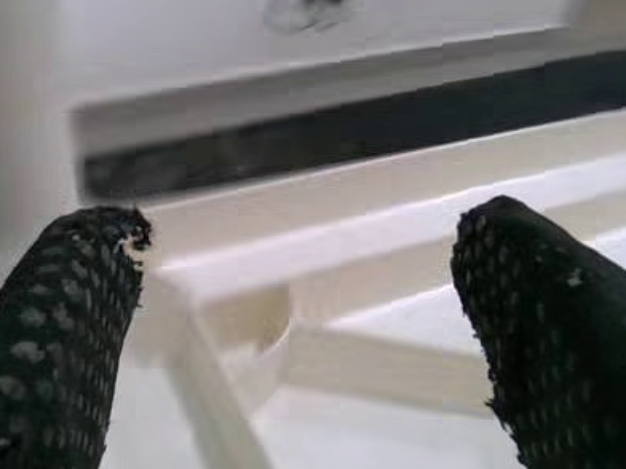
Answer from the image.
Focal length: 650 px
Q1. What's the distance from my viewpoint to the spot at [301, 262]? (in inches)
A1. 9.8

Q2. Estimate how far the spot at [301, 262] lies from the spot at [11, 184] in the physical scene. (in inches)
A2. 4.3

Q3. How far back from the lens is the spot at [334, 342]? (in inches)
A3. 8.4

